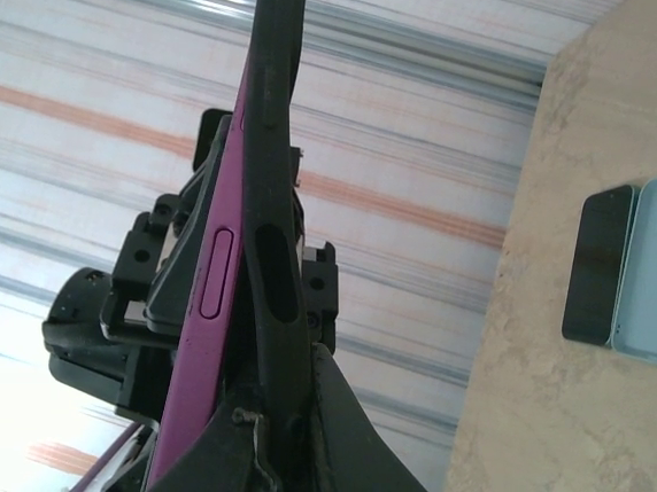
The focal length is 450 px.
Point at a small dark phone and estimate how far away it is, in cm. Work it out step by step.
Location: (604, 231)
Edges: (584, 342), (611, 189)
Size in the image = sqrt((611 - 584)^2 + (342 - 189)^2) = 155 px
True size ≈ 14.6 cm
Distance from the camera = focal length * true size / size in the image = 450 * 14.6 / 155 = 42.4 cm
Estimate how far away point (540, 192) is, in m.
0.583
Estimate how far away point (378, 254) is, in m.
0.715
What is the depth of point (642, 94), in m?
0.437
